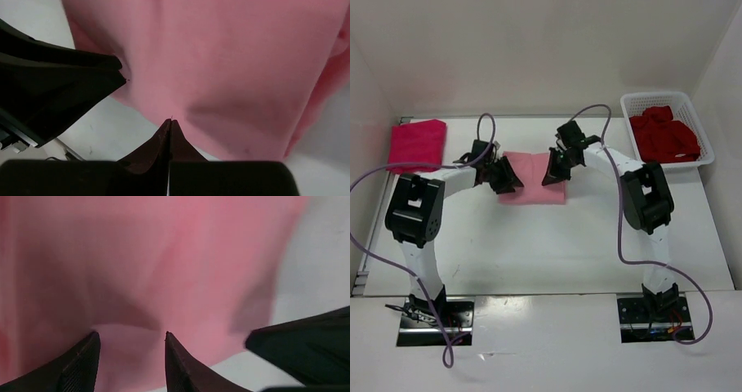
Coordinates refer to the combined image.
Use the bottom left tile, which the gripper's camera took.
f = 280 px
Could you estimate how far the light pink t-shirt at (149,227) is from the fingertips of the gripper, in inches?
roughly 2.4 inches
